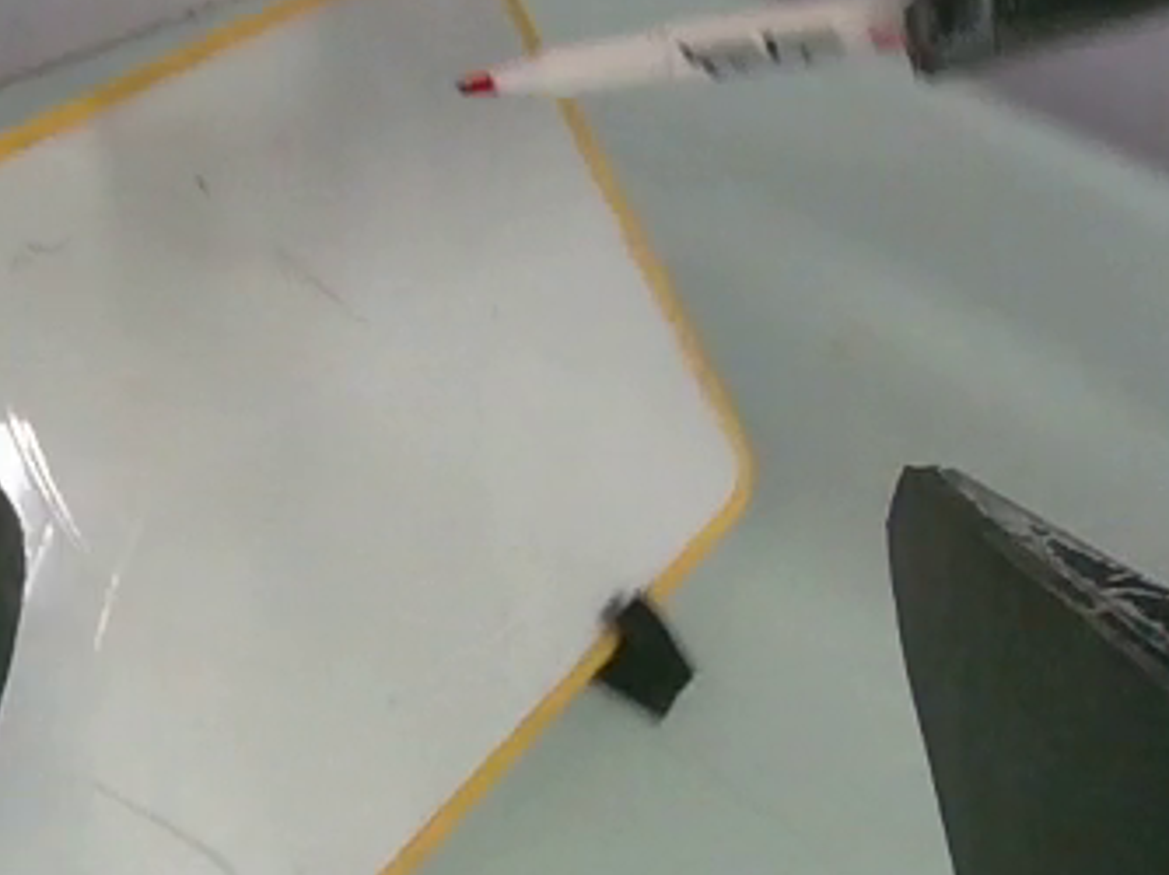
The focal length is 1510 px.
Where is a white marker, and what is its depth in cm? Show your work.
Pixel: (834, 26)
Edges: (459, 87), (902, 19)
Apparent size = sqrt((902 - 459)^2 + (87 - 19)^2) = 448 px
True size: about 7.2 cm
Distance from the camera = focal length * true size / apparent size = 1510 * 7.2 / 448 = 24.3 cm
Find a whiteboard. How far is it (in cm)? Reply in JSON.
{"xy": [267, 313], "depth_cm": 39.3}
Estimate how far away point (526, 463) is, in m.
0.440
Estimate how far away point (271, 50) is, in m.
0.409
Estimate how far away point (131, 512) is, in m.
0.359
